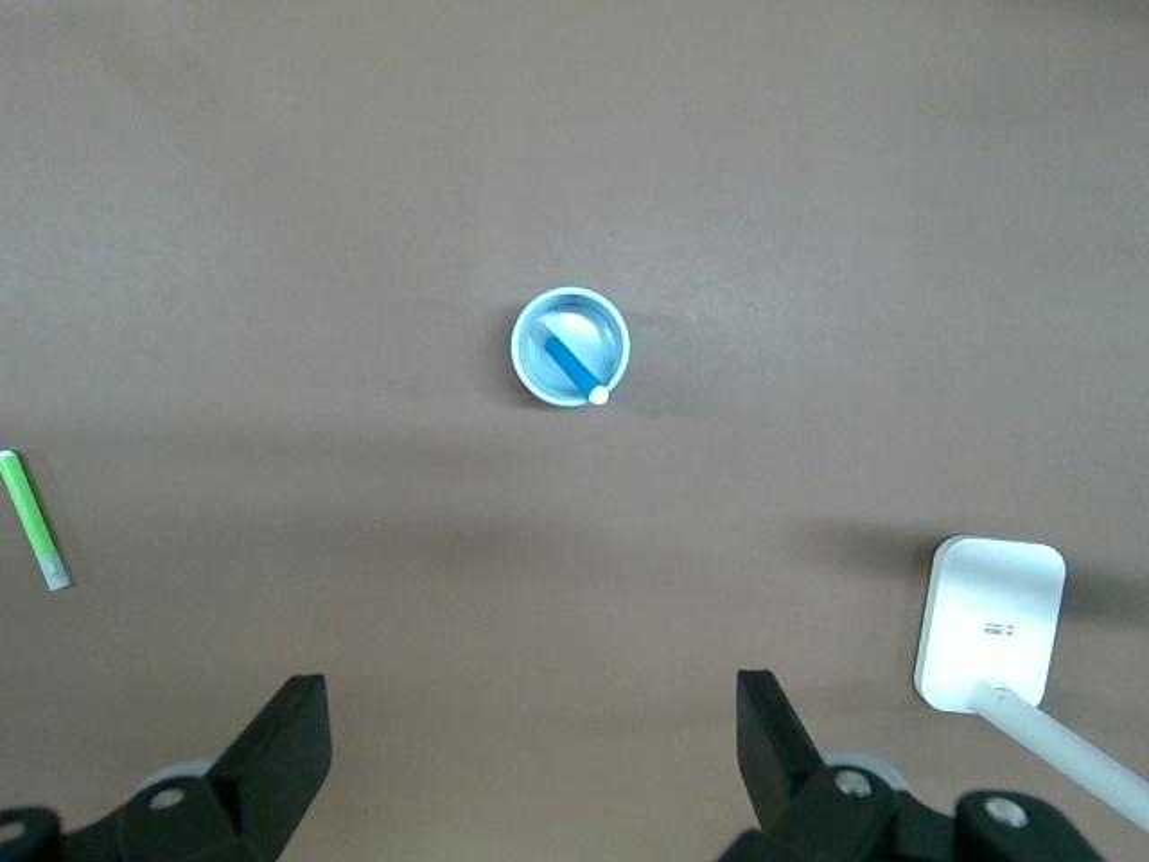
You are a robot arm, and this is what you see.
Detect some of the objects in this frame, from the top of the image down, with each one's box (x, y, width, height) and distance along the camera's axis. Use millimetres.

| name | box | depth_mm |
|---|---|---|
| light blue cup | [510, 286, 120, 122] | 609 |
| blue marker | [531, 321, 78, 85] | 519 |
| green marker | [0, 451, 70, 140] | 612 |
| white plastic device | [914, 535, 235, 295] | 640 |

